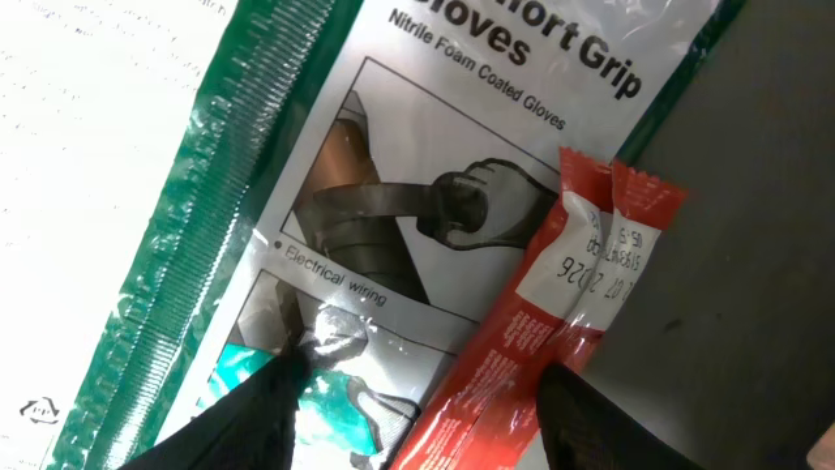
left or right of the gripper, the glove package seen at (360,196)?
My answer: left.

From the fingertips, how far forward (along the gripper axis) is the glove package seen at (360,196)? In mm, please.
Roughly 10 millimetres ahead of the tips.

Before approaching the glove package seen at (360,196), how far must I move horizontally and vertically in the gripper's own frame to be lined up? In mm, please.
Move 11 millimetres to the left and 41 millimetres up.

